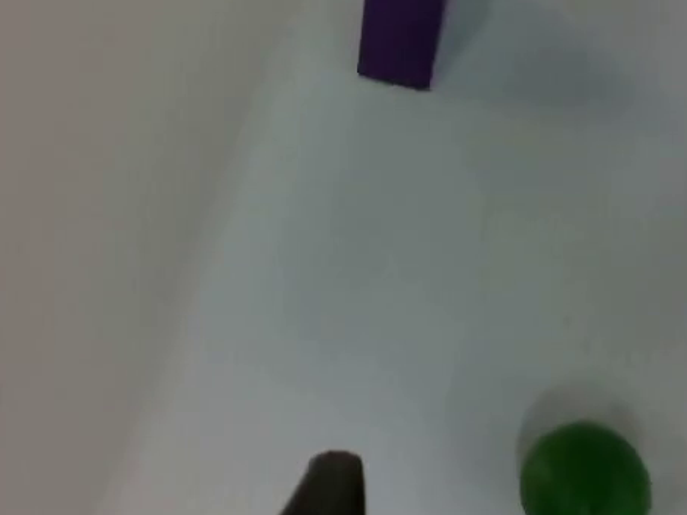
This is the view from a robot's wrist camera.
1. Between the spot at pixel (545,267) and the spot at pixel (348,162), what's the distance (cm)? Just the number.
8.6
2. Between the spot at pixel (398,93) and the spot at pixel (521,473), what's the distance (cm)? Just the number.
15.1
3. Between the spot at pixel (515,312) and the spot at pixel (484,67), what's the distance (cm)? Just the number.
9.6
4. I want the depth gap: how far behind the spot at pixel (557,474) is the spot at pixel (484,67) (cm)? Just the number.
5.1
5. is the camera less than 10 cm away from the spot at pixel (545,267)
no
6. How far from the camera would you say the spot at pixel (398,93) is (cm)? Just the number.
36.1
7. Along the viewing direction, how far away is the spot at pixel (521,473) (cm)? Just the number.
32.6
